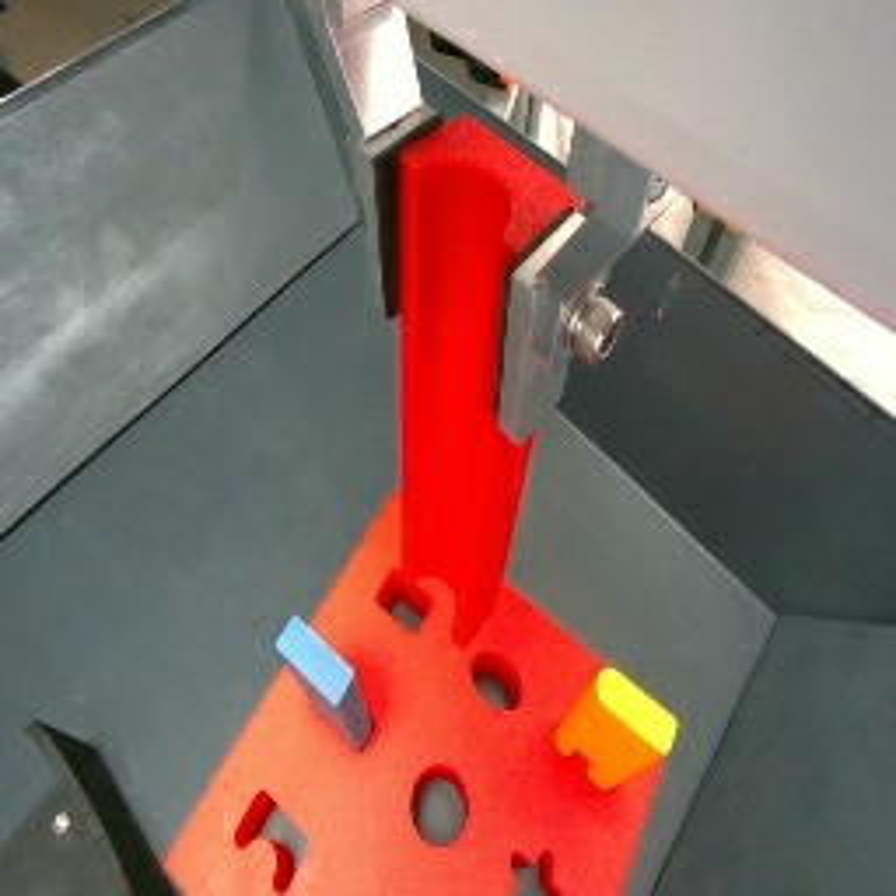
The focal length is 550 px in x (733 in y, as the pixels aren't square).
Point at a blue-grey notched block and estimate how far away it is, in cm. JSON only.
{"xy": [327, 680], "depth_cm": 26.5}
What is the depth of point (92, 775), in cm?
35.3
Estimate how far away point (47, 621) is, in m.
0.424
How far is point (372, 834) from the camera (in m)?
0.327
